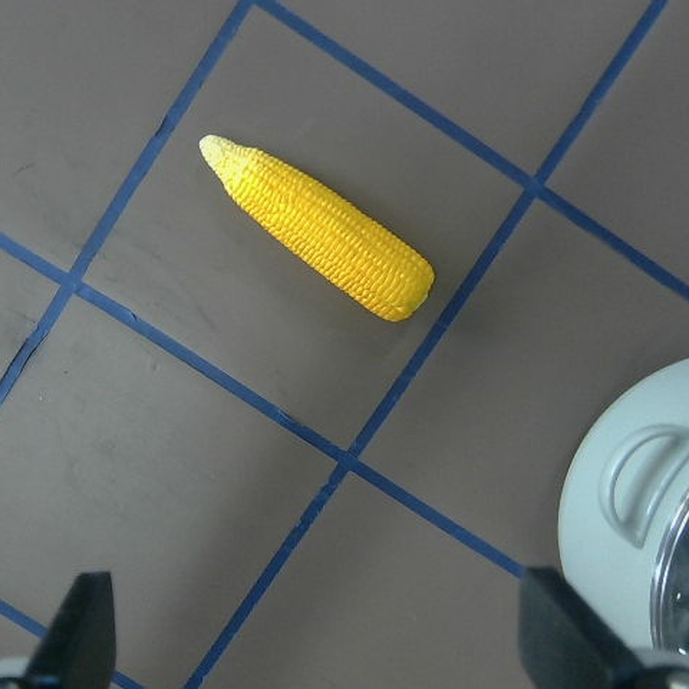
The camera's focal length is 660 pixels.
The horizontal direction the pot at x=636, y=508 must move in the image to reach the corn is left.
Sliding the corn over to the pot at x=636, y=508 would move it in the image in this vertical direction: down.
